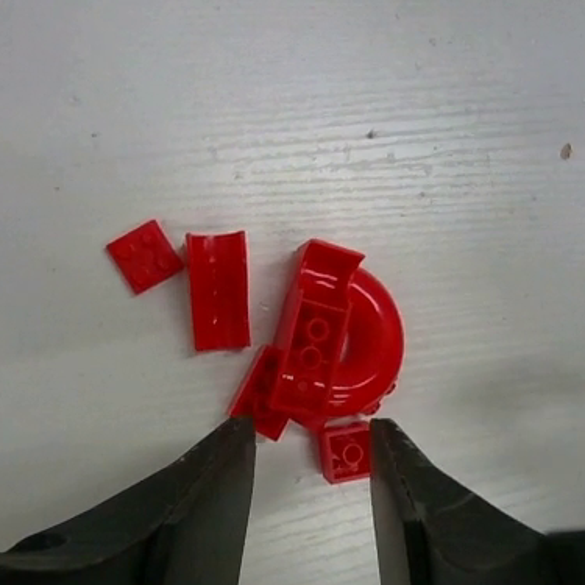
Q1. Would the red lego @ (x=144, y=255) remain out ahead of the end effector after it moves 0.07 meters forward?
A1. No.

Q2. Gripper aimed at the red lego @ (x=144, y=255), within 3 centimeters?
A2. No.

